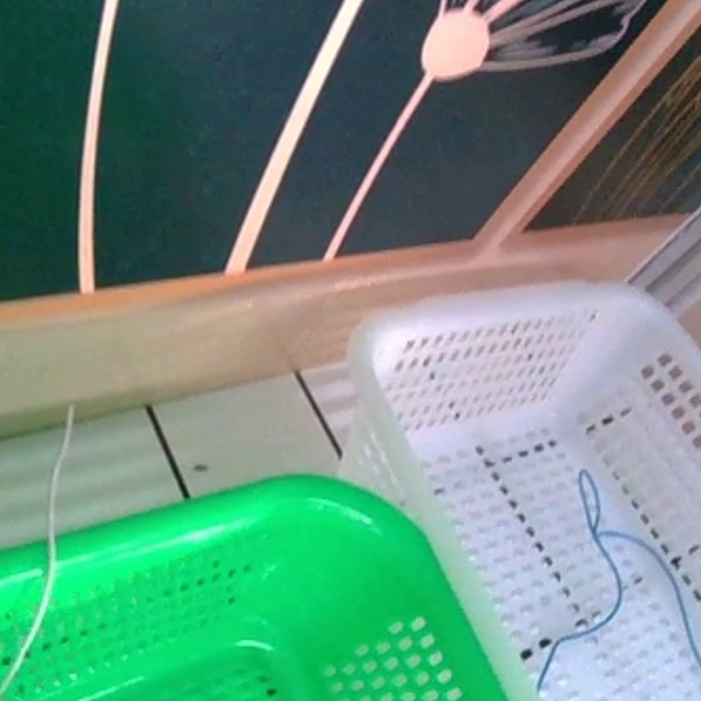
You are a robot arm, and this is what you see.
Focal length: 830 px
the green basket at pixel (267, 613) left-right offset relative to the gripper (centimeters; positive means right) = -2.9
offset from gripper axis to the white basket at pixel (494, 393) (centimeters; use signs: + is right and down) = (10.2, 24.0)
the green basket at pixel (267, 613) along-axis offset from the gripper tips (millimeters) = 191
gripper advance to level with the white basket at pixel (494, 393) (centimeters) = 35.9
